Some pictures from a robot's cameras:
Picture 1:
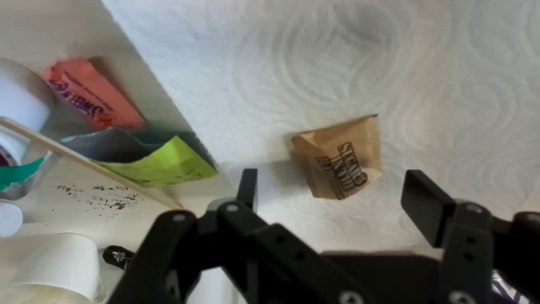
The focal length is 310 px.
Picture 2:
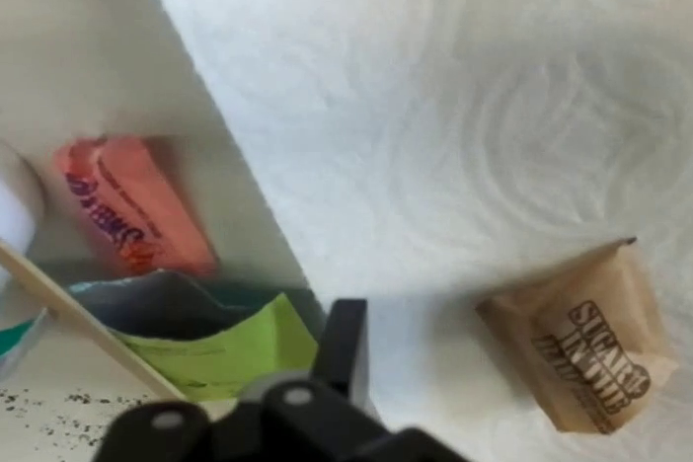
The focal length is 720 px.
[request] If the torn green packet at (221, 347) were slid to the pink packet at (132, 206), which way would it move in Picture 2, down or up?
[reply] up
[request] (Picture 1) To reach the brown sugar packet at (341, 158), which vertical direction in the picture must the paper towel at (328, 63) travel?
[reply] down
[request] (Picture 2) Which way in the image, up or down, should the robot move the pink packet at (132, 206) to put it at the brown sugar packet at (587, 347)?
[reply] down
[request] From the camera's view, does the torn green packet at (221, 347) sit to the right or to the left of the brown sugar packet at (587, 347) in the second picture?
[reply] left
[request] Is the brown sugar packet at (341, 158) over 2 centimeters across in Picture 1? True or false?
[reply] true
